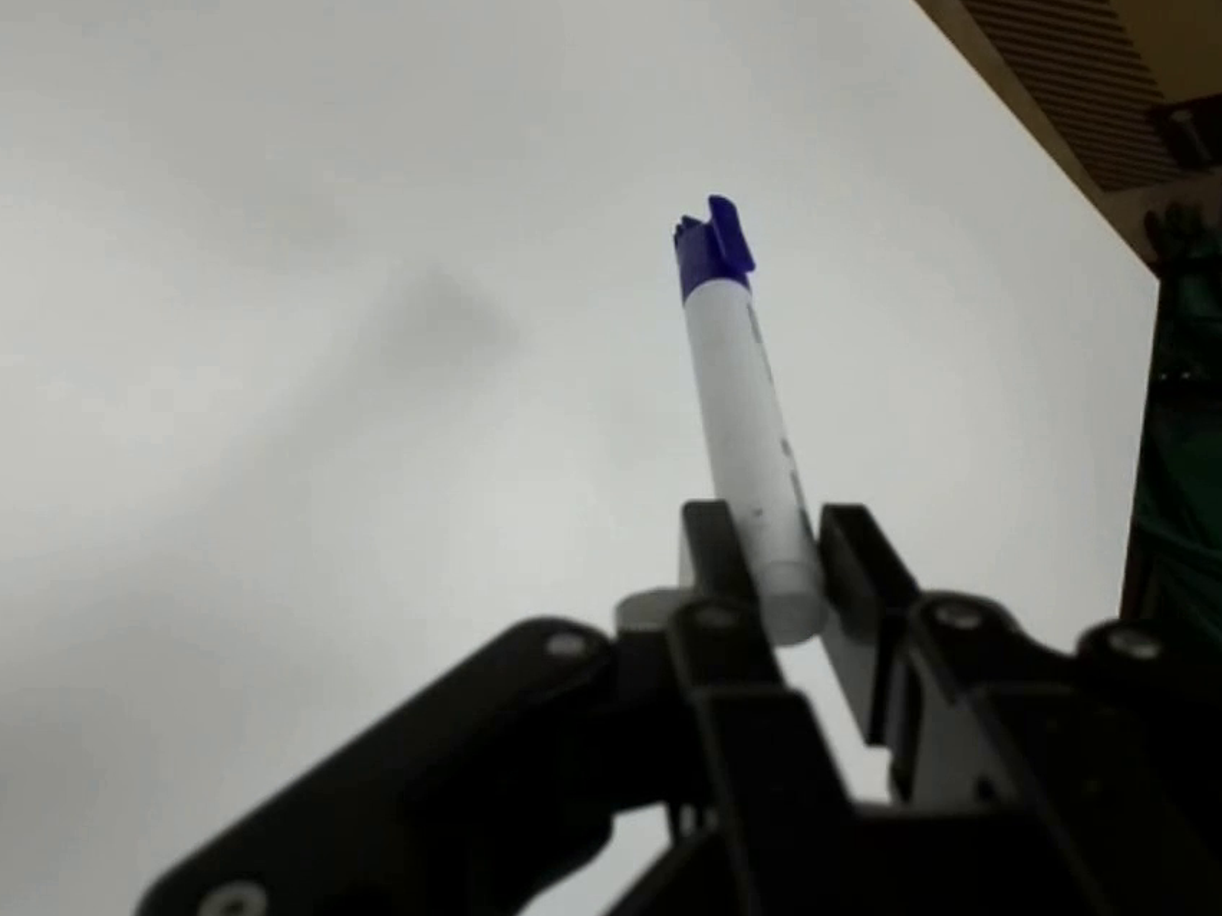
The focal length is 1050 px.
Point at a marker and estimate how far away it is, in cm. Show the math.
Position in the image: (745, 389)
Opposite edges: (703, 432), (782, 414)
Size in the image = sqrt((782 - 703)**2 + (432 - 414)**2) = 81 px
Real size ~ 1.4 cm
Depth = focal length * real size / size in the image = 1050 * 1.4 / 81 = 18.1 cm
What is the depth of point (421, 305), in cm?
28.9
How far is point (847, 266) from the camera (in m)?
0.432
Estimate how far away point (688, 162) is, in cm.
36.4
